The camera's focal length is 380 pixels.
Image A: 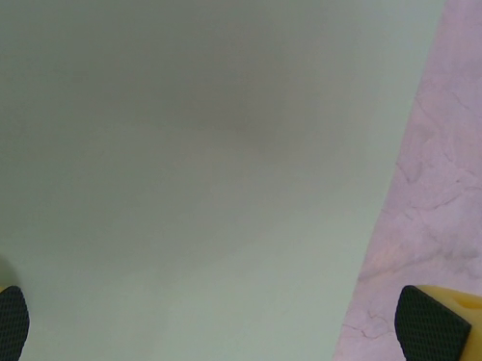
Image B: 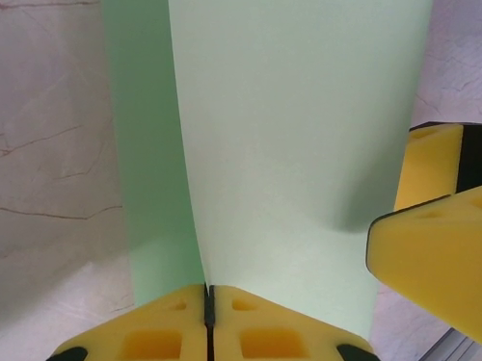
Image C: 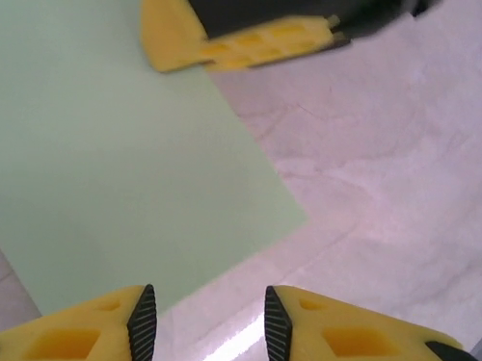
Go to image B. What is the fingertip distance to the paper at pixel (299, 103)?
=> It measures 7.5 centimeters.
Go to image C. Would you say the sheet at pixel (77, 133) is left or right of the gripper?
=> For the sheet at pixel (77, 133), it's left.
